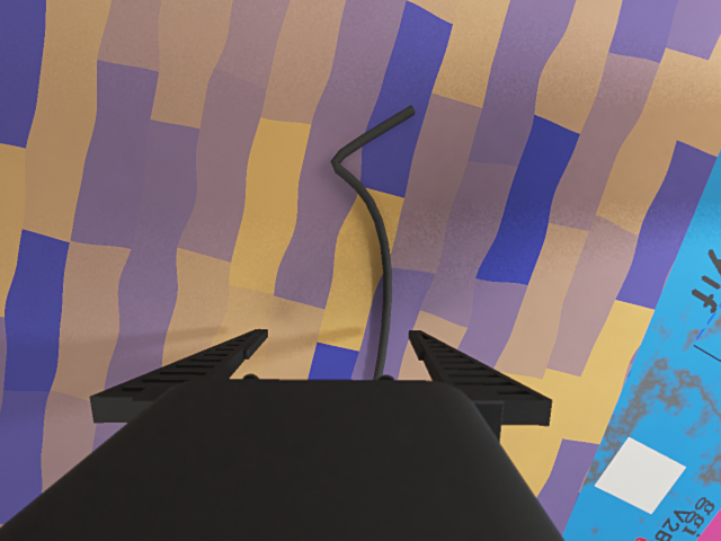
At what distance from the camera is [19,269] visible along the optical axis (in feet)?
0.433

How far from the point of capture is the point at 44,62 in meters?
0.121

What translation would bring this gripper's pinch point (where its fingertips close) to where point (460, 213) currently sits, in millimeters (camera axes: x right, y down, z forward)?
(64, -61, 11)

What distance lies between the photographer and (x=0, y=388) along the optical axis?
0.139 metres

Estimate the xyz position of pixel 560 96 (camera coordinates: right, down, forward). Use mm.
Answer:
(102, -89, 132)

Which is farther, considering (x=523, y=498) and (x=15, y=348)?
(x=15, y=348)

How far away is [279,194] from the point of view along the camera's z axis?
0.434ft

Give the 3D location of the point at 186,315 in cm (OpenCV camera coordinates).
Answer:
(-9.3, 2.4, 13.8)

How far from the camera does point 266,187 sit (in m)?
0.132

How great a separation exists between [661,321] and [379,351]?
0.166 meters

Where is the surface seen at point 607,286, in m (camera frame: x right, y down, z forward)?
(0.140, 0.009, 0.146)

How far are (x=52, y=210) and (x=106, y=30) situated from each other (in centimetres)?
8.9

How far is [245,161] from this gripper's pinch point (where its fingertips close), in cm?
9.8

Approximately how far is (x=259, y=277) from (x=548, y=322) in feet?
0.534

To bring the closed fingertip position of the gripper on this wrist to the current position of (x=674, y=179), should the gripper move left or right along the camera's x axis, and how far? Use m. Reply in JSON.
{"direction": "right", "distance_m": 0.180}

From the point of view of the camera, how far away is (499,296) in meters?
0.144

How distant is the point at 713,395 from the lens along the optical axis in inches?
6.23

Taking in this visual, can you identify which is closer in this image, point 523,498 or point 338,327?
point 523,498

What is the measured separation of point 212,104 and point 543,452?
268 mm

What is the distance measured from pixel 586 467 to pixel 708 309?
118 mm

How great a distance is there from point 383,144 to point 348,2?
66 mm

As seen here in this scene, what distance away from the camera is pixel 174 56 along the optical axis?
0.122 meters

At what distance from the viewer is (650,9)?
0.128m
